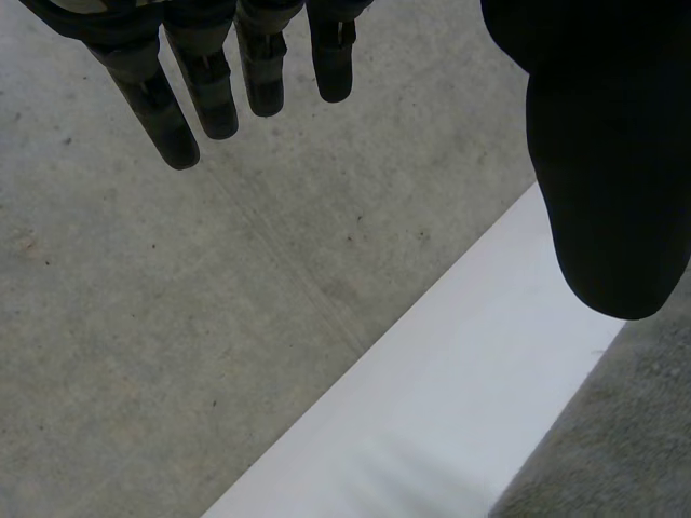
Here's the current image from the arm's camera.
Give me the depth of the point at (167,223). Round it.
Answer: 58 centimeters.
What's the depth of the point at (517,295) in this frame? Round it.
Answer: 48 centimeters.
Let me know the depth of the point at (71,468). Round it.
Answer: 51 centimeters.
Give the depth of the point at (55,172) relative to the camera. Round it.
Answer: 54 centimeters.
